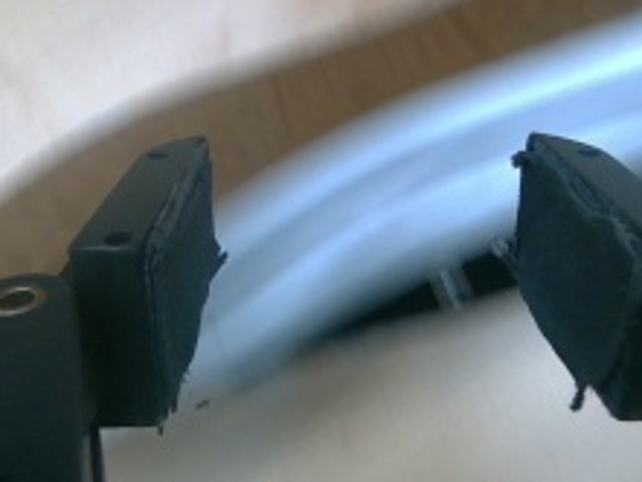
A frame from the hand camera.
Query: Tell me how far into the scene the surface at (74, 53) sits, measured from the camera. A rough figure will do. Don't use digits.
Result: Twenty-one centimetres
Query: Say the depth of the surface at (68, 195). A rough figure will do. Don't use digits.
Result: Twenty centimetres
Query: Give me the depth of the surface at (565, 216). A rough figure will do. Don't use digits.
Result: Nine centimetres
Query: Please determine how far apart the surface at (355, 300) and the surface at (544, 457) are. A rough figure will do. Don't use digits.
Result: Seven centimetres
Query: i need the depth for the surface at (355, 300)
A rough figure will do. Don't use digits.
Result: Nineteen centimetres
